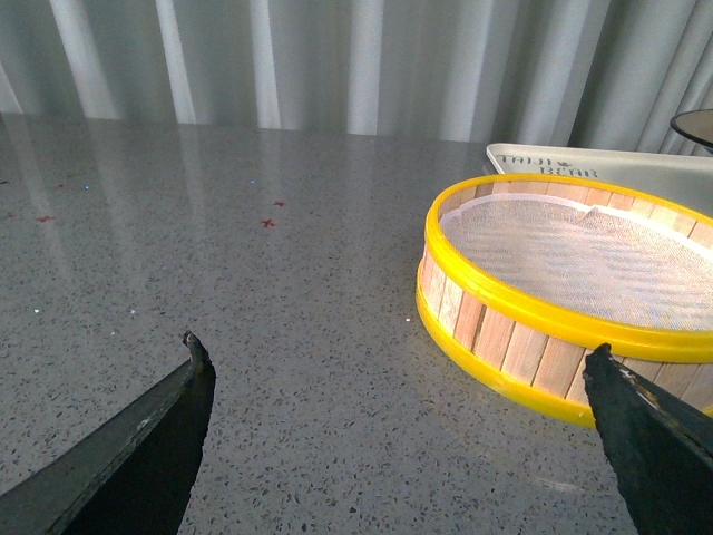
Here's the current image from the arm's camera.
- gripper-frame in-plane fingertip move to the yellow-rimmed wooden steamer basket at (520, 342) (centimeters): 7.8 right / 7.9 down
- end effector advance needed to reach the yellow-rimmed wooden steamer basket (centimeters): 10.8
